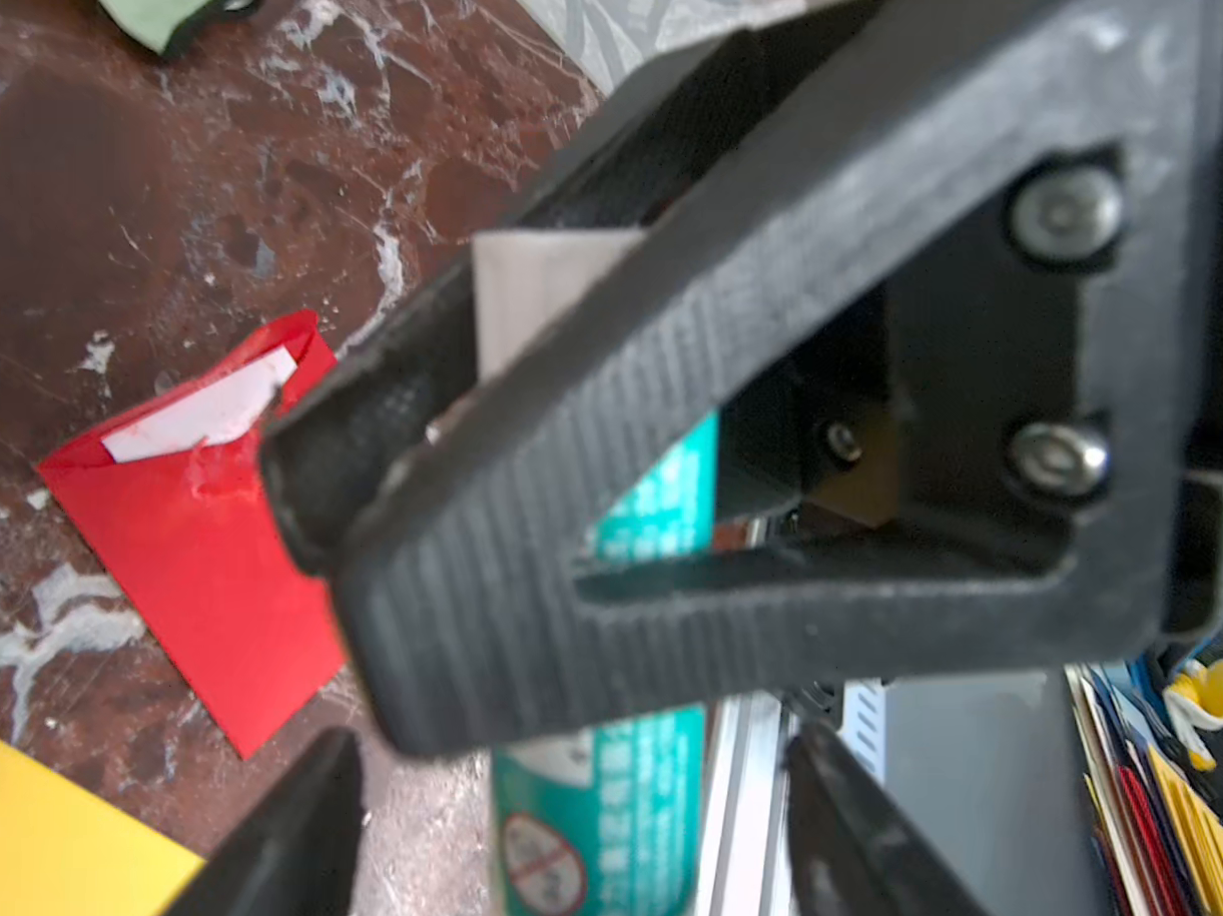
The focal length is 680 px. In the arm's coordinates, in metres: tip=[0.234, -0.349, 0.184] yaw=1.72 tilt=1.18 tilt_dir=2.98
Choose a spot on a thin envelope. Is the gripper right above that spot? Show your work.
Thin envelope: pixel (27, 883)
Going straight down, the gripper lands at: (574, 758)
Offset right in the image ≈ -0.051 m
Offset up in the image ≈ -0.015 m
Image right, in the arm's axes = (cos(yaw), sin(yaw)) = (cos(1.72), sin(1.72)) = (-0.149, 0.989)
Image up, in the arm's axes = (-sin(yaw), cos(yaw)) = (-0.989, -0.149)
Move = offset right · image right + offset up · image up = -0.051 · (-0.149, 0.989) + (-0.015) · (-0.989, -0.149) = (0.022, -0.048) m
Goal = tip + move = (0.234, -0.349) + (0.022, -0.048) = (0.256, -0.397) m
Distance to move = √(0.022² + (-0.048)²) = 0.053 m
Lined up (within 0.02 m)? 0.053 ≥ 0.02, so no
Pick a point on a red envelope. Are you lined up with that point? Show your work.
Red envelope: pixel (173, 516)
Going straight down, the gripper lands at: (574, 758)
Offset right in the image ≈ -0.046 m
Offset up in the image ≈ 0.082 m
Image right, in the arm's axes = (cos(yaw), sin(yaw)) = (cos(1.72), sin(1.72)) = (-0.149, 0.989)
Image up, in the arm's axes = (-sin(yaw), cos(yaw)) = (-0.989, -0.149)
Move = offset right · image right + offset up · image up = -0.046 · (-0.149, 0.989) + 0.082 · (-0.989, -0.149) = (-0.074, -0.058) m
Goal = tip + move = (0.234, -0.349) + (-0.074, -0.058) = (0.160, -0.407) m
Distance to move = √((-0.074)² + (-0.058)²) = 0.094 m
Lined up (within 0.02 m)? 0.094 ≥ 0.02, so no
